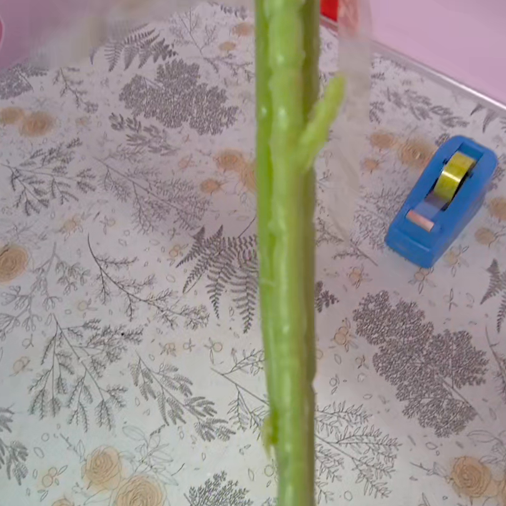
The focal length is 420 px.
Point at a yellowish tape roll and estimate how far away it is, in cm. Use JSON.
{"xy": [461, 162], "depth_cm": 37.8}
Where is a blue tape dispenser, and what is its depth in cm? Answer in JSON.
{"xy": [444, 200], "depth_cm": 38.9}
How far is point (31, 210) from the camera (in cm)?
44.3
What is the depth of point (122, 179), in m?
0.459
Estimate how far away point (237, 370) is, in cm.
36.3
